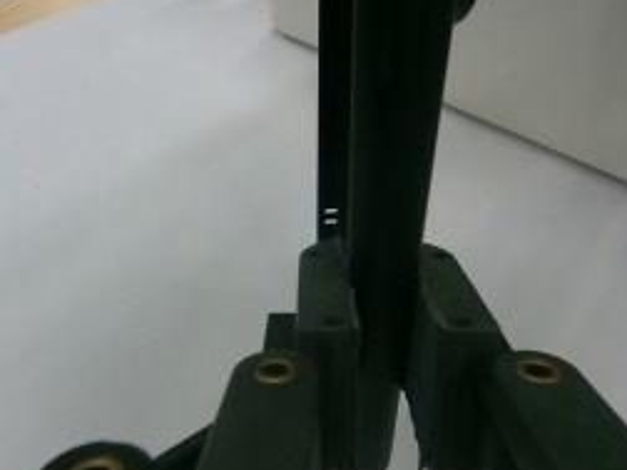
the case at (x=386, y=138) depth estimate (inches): 3.0
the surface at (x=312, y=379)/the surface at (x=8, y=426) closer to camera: surface at (x=312, y=379)
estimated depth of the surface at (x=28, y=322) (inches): 8.0
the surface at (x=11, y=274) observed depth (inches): 8.6
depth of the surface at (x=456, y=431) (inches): 3.1
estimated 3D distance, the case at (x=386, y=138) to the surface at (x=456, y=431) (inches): 1.7
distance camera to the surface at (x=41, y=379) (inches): 7.4
